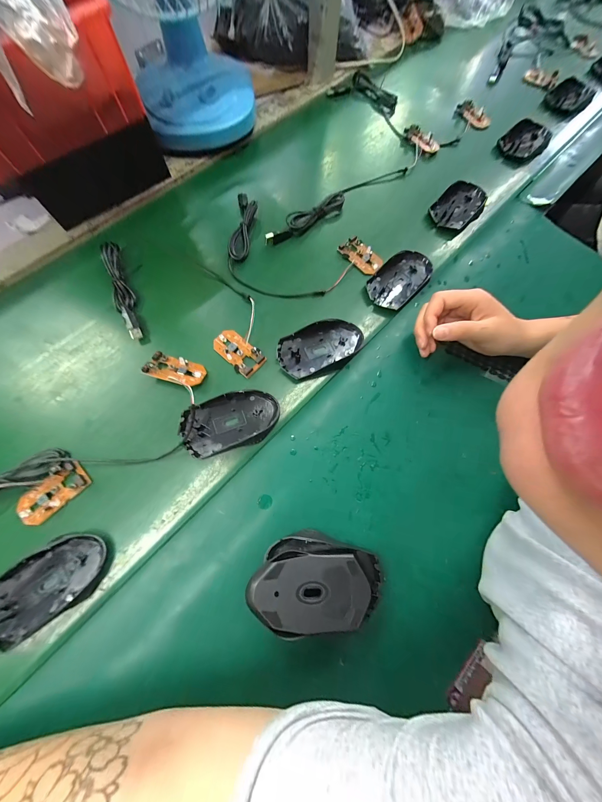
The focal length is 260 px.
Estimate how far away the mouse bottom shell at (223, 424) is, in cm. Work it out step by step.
Edge pixels: (180, 436), (279, 405)
Physical size ~ 12.1 cm
Size in pixels = sqrt((279 - 180)**2 + (436 - 405)**2) = 104 px
Depth = focal length * physical size / size in pixels = 260 * 12.1 / 104 = 30.2 cm
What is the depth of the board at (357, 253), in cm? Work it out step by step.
Edge pixels: (345, 242), (378, 270)
Physical size ~ 6.6 cm
Size in pixels = sqrt((378 - 345)**2 + (270 - 242)**2) = 43 px
Depth = focal length * physical size / size in pixels = 260 * 6.6 / 43 = 39.9 cm
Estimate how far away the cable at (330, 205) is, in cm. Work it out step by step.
Edge pixels: (264, 240), (413, 166)
Physical size ~ 26.6 cm
Size in pixels = sqrt((413 - 264)**2 + (240 - 166)**2) = 166 px
Depth = focal length * physical size / size in pixels = 260 * 26.6 / 166 = 41.7 cm
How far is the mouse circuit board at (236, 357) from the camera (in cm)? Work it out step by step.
Edge pixels: (219, 334), (258, 370)
Physical size ~ 6.7 cm
Size in pixels = sqrt((258 - 219)**2 + (370 - 334)**2) = 53 px
Depth = focal length * physical size / size in pixels = 260 * 6.7 / 53 = 32.9 cm
